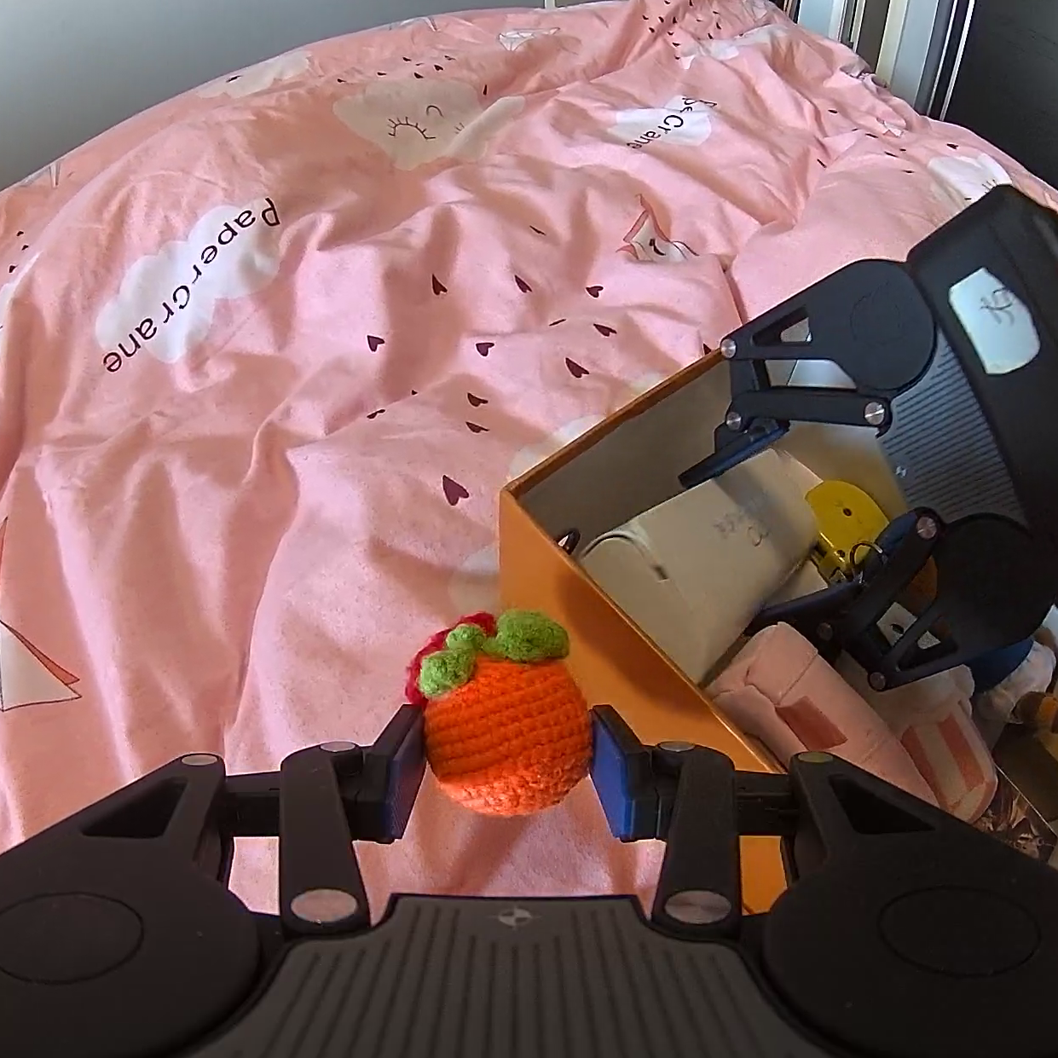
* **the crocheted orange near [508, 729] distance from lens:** 12.3 centimetres
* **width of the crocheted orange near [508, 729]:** 3.3 centimetres
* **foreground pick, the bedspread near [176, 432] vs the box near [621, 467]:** The box
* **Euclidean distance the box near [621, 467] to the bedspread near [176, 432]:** 25.8 centimetres
